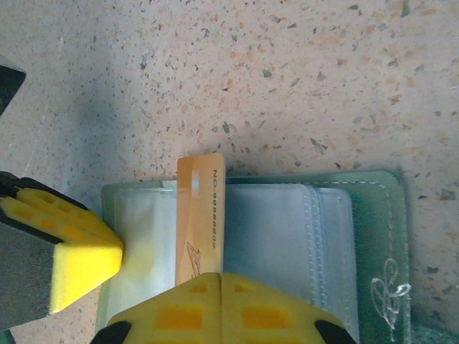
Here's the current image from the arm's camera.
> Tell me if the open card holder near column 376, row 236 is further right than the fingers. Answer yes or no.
yes
